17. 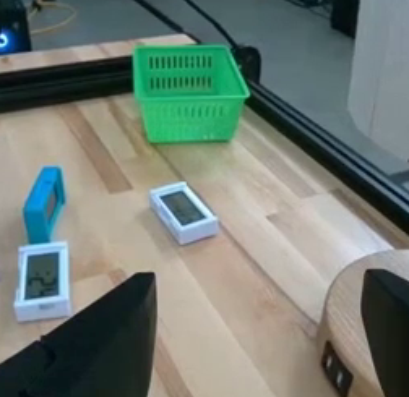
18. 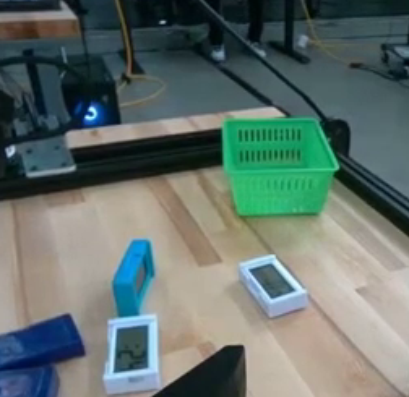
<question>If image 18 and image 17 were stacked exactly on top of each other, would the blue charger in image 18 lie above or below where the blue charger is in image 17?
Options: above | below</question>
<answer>below</answer>
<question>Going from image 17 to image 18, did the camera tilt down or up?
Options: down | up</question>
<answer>up</answer>
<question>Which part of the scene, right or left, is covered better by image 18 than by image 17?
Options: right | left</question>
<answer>left</answer>
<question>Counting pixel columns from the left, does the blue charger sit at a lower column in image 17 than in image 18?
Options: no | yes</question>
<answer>yes</answer>
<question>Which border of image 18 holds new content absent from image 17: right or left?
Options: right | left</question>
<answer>left</answer>
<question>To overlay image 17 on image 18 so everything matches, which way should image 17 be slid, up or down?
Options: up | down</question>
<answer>down</answer>
